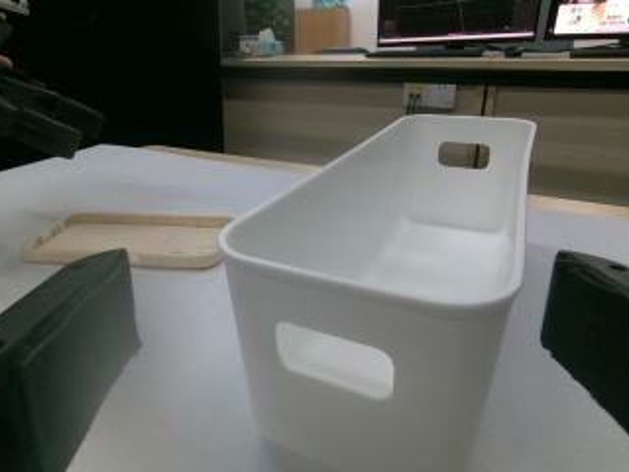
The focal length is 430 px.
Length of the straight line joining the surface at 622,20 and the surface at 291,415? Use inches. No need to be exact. About 70 in.
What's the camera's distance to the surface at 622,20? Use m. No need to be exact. 1.41 m from the camera.
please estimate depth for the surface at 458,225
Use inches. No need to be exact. About 15 in from the camera.
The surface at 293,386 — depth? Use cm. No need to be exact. I'd estimate 15 cm.
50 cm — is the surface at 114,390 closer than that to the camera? yes
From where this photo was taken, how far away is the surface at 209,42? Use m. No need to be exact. 1.37 m from the camera.
